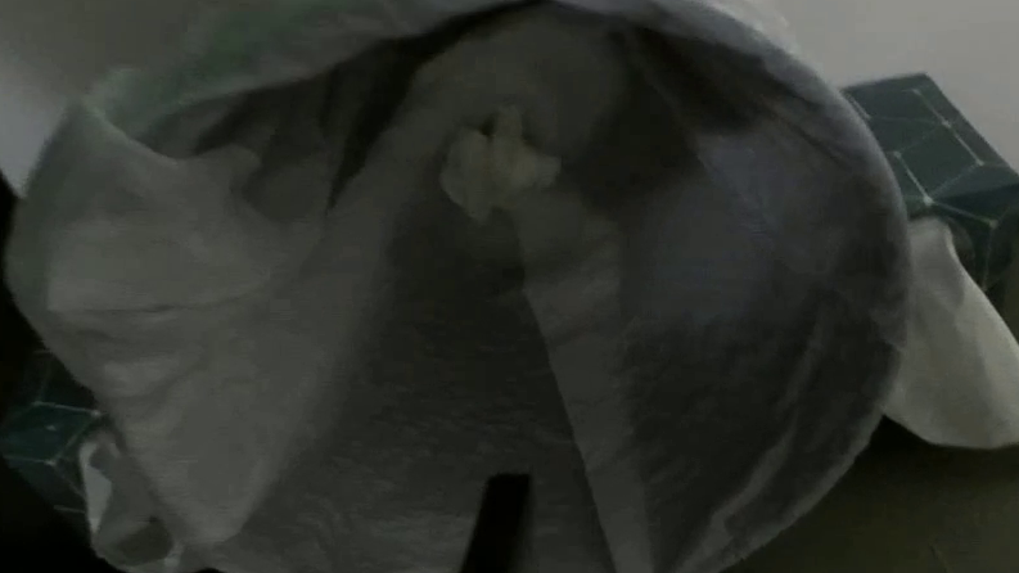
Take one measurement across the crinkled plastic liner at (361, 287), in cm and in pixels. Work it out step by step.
True size ≈ 29.2 cm
Opposite edges: (12, 287), (906, 287)
Size in the image = 906 − 12 = 894 px
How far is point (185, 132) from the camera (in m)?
0.259
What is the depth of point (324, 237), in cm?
40.1
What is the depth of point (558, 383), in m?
0.512
